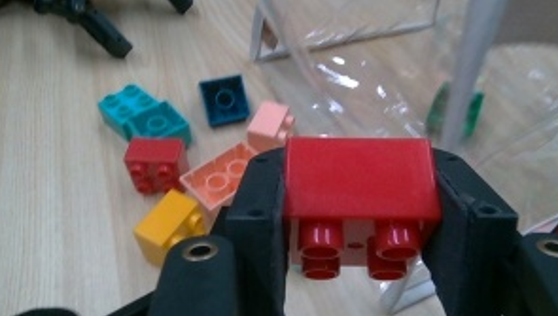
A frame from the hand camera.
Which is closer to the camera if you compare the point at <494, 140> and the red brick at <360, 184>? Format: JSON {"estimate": "red brick at <360, 184>"}
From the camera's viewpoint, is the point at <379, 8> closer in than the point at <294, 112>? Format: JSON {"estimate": false}
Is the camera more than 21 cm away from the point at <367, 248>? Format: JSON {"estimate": false}
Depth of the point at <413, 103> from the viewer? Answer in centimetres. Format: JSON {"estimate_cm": 33.4}
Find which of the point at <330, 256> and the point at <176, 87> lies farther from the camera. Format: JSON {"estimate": "point at <176, 87>"}
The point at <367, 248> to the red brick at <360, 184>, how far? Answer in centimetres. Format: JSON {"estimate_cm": 1.6}
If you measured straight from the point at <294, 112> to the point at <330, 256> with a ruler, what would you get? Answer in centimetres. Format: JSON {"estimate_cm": 24.9}
